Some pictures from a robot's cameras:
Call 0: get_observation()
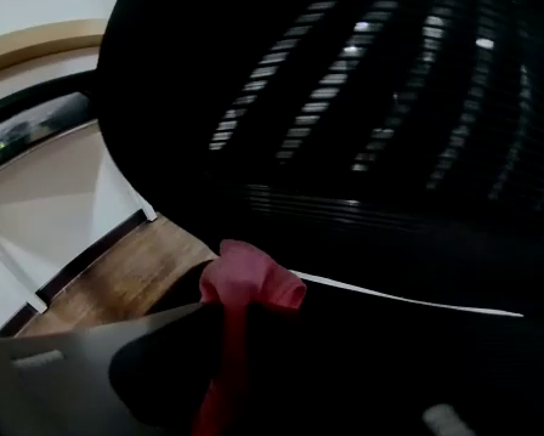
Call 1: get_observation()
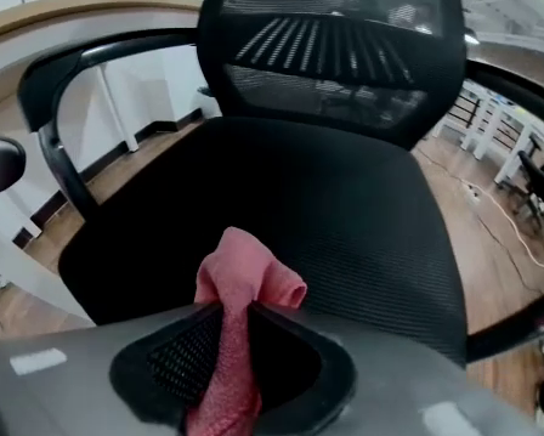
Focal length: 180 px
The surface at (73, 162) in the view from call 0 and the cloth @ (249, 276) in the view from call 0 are 1245 mm apart.
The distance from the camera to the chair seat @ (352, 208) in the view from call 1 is 232 mm.
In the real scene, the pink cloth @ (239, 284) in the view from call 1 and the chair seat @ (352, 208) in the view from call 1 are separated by 183 mm, point to point.
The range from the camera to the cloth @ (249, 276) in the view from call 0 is 116 mm.
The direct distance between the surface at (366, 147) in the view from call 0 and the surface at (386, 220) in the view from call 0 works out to 37 mm.
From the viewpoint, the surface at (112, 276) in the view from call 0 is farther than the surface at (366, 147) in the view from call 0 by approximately 667 mm.
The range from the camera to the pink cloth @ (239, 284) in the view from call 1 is 107 mm.
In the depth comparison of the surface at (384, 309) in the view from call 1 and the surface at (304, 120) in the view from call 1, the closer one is the surface at (384, 309) in the view from call 1.
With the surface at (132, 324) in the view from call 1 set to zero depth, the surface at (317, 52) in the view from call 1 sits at 199 mm.
